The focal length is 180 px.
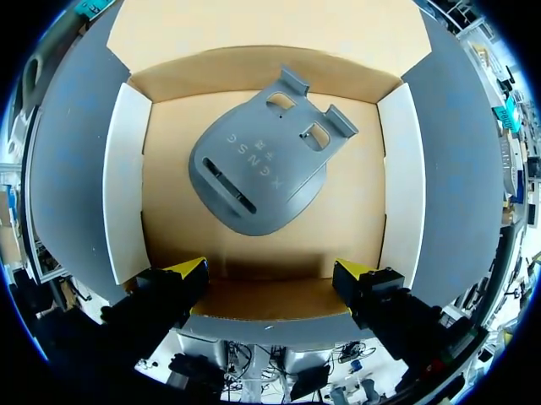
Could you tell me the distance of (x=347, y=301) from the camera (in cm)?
7.5

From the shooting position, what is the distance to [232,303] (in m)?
0.09

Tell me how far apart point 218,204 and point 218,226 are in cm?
1.9

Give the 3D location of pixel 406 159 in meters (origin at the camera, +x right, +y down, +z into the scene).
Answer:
(0.083, -0.024, 0.086)

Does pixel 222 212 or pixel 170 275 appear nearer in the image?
pixel 170 275

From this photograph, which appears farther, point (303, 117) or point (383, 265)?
point (383, 265)

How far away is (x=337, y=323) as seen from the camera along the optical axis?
11.9cm

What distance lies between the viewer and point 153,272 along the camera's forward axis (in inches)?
2.64

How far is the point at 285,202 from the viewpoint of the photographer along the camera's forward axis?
0.284ft

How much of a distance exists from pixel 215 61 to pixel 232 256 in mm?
118

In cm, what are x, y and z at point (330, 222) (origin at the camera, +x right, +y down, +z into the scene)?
(3.8, 1.6, 11.1)

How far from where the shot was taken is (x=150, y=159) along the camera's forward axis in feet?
0.35

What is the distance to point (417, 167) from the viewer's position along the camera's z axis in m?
0.08

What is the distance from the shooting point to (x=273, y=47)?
0.06 meters

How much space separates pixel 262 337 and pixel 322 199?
0.12 metres

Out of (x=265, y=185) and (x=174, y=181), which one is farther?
(x=174, y=181)

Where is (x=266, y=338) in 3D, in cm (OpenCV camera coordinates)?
(-0.5, 12.1, 11.8)

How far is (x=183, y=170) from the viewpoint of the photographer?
10.7 centimetres

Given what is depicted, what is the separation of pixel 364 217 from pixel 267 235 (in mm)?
68

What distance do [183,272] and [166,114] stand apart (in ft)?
0.36

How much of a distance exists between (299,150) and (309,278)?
84 mm
